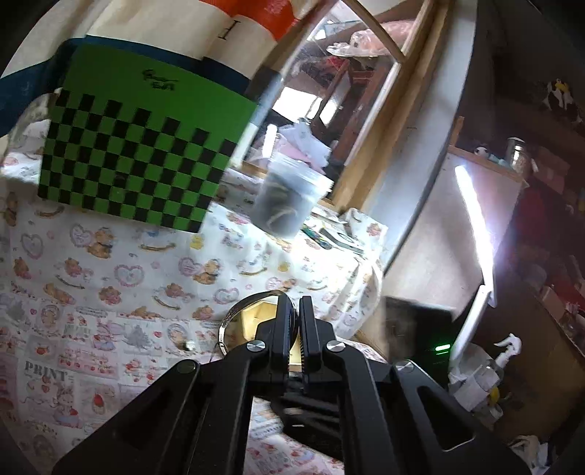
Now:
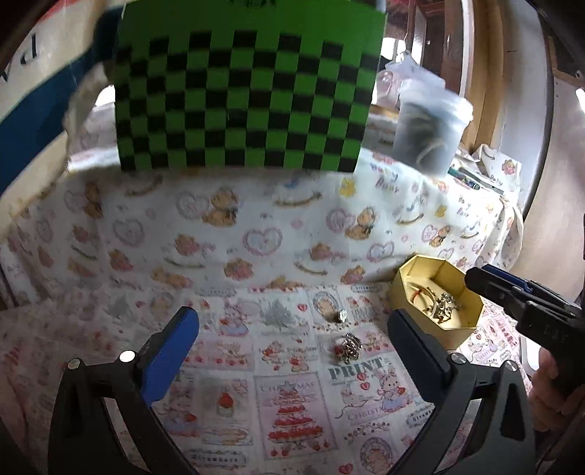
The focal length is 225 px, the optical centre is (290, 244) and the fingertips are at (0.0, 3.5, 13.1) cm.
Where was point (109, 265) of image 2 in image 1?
[13, 271]
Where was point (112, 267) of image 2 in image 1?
[15, 273]
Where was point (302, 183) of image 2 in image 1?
[161, 234]
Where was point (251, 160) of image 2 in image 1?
[125, 212]
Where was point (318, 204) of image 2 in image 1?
[172, 252]
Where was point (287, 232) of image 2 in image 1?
[147, 271]
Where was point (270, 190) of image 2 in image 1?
[137, 235]
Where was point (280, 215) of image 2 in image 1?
[143, 256]
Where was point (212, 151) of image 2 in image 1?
[100, 200]
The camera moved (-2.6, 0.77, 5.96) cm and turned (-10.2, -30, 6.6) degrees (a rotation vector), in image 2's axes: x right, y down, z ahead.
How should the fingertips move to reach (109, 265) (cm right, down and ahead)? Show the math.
Same point in image 1: (13, 271)
Lens distortion: too large to triangulate
Estimated depth ≈ 18.9 cm
Right of the camera ≈ -20.1 cm
Down from the camera ≈ 2.4 cm
Offset = (right, down, depth) - fingertips = (-20.1, 2.4, 18.9) - (0.0, 3.5, 13.1) = (-20.1, -1.1, 5.8) cm
Between the fingers? no
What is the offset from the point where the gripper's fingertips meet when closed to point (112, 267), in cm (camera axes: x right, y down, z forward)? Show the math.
Same point in image 1: (15, 273)
Lens distortion: too large to triangulate
Estimated depth ≈ 19.2 cm
Right of the camera ≈ -19.9 cm
Down from the camera ≈ 2.6 cm
Offset = (right, down, depth) - fingertips = (-19.9, 2.6, 19.2) - (0.0, 3.5, 13.1) = (-19.9, -0.9, 6.1) cm
Between the fingers? no
